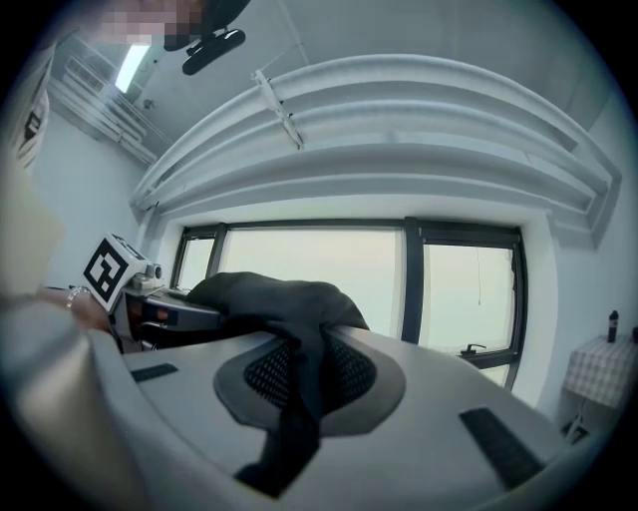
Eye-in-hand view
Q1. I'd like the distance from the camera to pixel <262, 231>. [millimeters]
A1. Maybe 1330 mm.

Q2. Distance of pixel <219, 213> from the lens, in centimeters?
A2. Around 115 cm.

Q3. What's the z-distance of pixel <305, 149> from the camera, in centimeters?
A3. About 74 cm from the camera.

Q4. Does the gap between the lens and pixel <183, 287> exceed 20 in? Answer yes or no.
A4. Yes

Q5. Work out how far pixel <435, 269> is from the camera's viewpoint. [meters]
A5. 0.80 m.

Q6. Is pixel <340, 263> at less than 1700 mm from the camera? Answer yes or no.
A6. Yes

